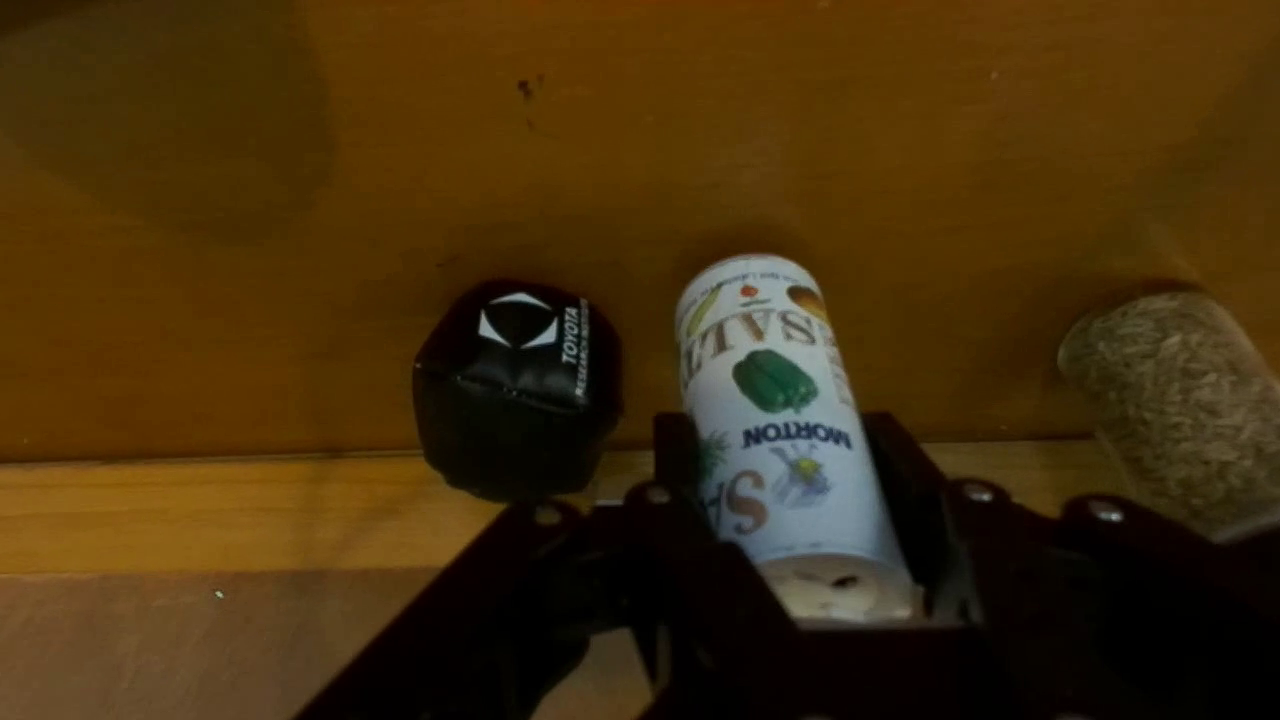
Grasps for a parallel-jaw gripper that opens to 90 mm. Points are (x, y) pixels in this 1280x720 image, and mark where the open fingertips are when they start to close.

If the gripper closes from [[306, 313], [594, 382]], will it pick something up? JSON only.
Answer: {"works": false, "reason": "finger_hits_object"}

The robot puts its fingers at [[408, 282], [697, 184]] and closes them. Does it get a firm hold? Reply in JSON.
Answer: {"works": false, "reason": "slips"}

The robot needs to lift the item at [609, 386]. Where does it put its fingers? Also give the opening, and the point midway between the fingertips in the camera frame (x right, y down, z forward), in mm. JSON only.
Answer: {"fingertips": [[402, 400], [649, 331]], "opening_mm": 76, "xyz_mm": [-34, 1, 202]}

